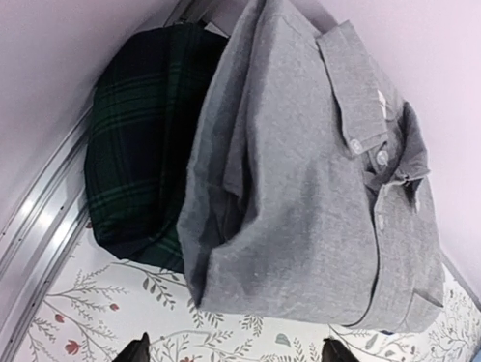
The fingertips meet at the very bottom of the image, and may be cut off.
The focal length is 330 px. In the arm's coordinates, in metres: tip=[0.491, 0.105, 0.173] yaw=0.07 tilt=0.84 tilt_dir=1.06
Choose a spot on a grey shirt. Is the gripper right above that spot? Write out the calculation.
Grey shirt: at (307, 222)
Going straight down, the gripper lands at: (120, 299)
Gap right in the image ~ 0.077 m
Gap up in the image ~ 0.053 m
Image right, in the arm's axes = (cos(yaw), sin(yaw)) = (cos(0.07), sin(0.07)) = (0.998, 0.070)
Image up, in the arm's axes = (-sin(yaw), cos(yaw)) = (-0.070, 0.998)
Move = gap right * image right + gap up * image up = 0.077 * (0.998, 0.070) + 0.053 * (-0.070, 0.998) = (0.073, 0.058) m
New position = tip + move = (0.491, 0.105) + (0.073, 0.058) = (0.564, 0.163) m
Length of the move = sqrt(0.073**2 + 0.058**2) = 0.093 m
Lined up (within 0.02 m)? 0.093 >= 0.02, so no
